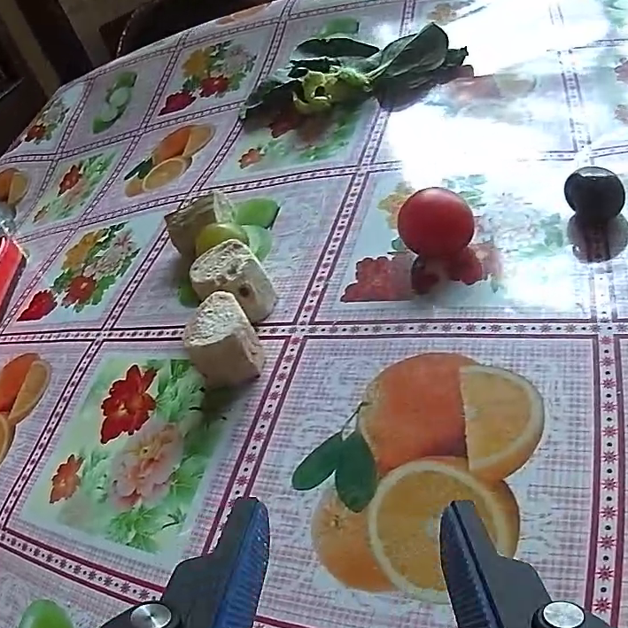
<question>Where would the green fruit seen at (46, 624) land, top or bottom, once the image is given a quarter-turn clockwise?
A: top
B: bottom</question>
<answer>A</answer>
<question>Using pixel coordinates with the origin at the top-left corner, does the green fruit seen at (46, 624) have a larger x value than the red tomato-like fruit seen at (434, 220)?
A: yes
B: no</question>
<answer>B</answer>
